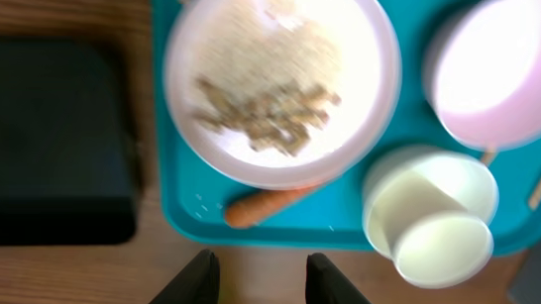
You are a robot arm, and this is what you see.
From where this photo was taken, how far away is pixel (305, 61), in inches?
around 10.1 inches

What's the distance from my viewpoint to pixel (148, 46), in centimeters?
around 25.7 centimeters

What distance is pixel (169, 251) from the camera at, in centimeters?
around 35.4 centimeters

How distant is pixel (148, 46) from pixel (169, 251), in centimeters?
around 21.9 centimeters

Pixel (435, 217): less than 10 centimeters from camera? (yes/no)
no

